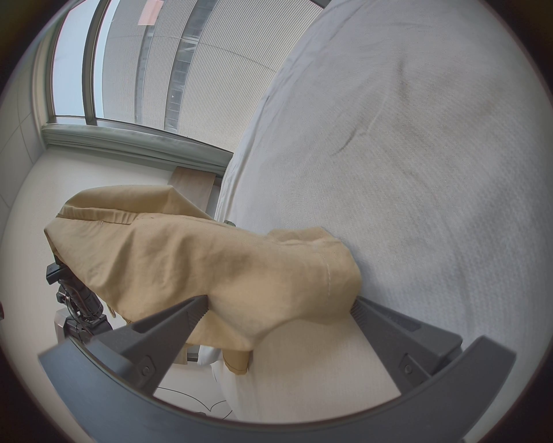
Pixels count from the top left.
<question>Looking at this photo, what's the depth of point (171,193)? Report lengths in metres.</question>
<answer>0.134 metres</answer>
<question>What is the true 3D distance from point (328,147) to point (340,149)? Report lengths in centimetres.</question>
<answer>2.0 centimetres</answer>
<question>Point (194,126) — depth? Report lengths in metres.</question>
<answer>1.049 metres</answer>
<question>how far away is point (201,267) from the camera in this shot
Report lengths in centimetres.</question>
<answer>9.1 centimetres</answer>
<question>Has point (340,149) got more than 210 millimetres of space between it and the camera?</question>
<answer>No</answer>
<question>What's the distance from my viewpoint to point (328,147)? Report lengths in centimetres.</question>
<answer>14.6 centimetres</answer>
